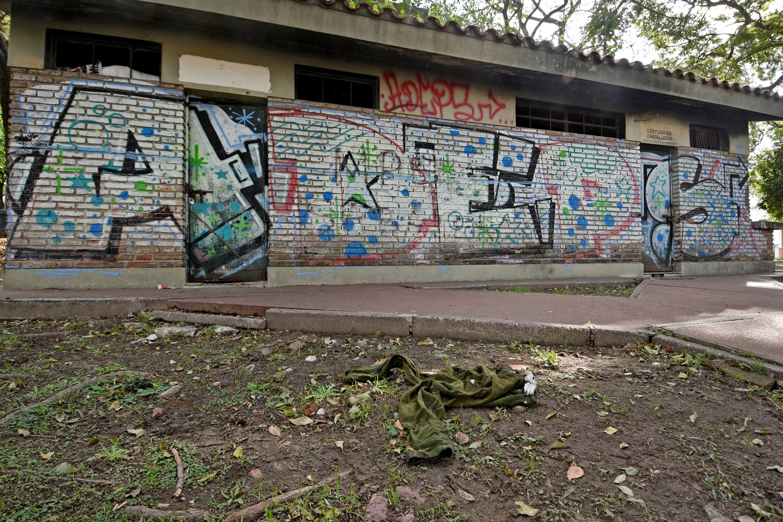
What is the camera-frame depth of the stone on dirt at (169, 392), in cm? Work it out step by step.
Edges: (160, 397), (181, 385)
Physical span across the view: about 14.7 cm
Span in the image = sqrt((181 - 160)^2 + (397 - 385)^2) = 24 px
Focal length: about 380 px
Distance from the camera = focal length * physical span / span in the image = 380 * 14.7 / 24 = 232.8 cm
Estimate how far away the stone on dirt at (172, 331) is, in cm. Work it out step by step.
Edges: (154, 332), (196, 330)
Physical span across the view: about 37.8 cm
Span in the image = sqrt((196 - 154)^2 + (332 - 330)^2) = 42 px
Distance from the camera = focal length * physical span / span in the image = 380 * 37.8 / 42 = 342.0 cm
